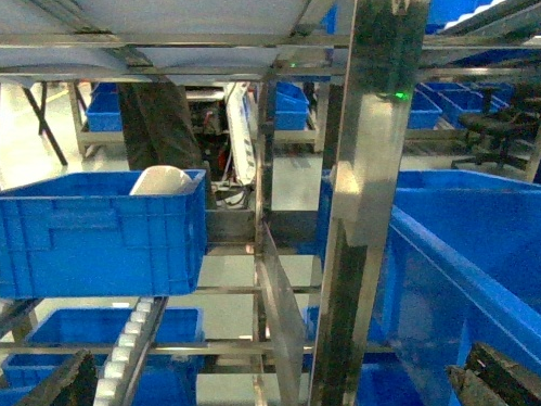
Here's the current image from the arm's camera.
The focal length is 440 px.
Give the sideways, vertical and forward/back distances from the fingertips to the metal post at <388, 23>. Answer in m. right by 0.065 metres, then up by 0.064 metres, then forward by 0.177 metres
